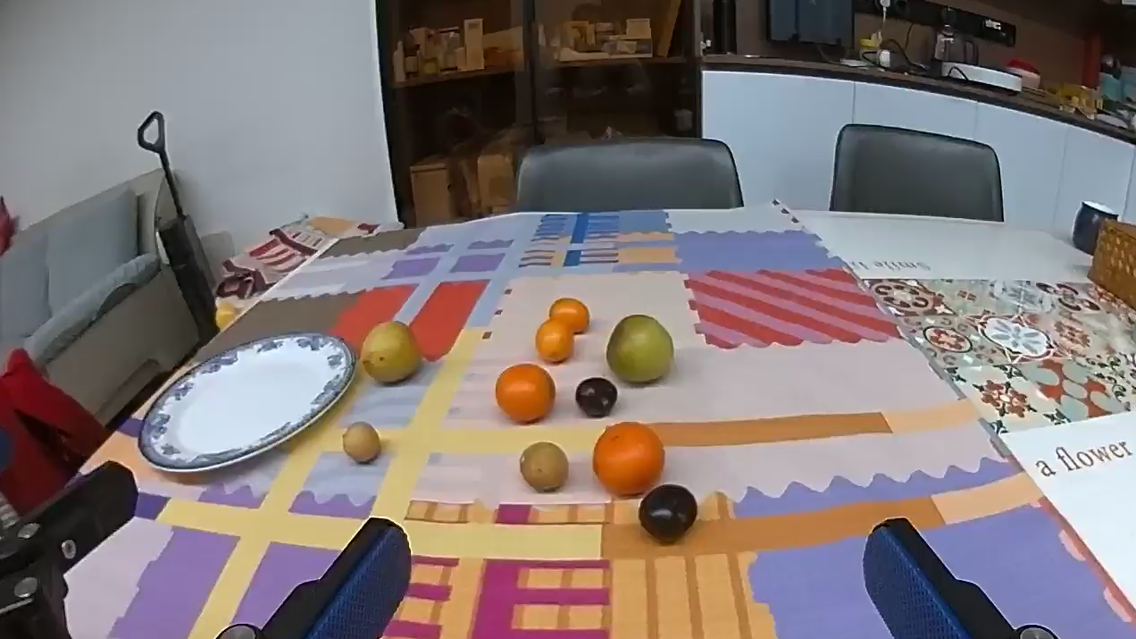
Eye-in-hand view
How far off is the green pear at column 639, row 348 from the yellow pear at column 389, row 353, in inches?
about 7.5 in
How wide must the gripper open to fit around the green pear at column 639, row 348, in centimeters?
about 4.8 cm
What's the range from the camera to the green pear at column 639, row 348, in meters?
about 0.380 m
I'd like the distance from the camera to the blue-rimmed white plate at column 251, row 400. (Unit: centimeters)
about 38.2 cm
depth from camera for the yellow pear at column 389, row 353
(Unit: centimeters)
about 38.8 cm
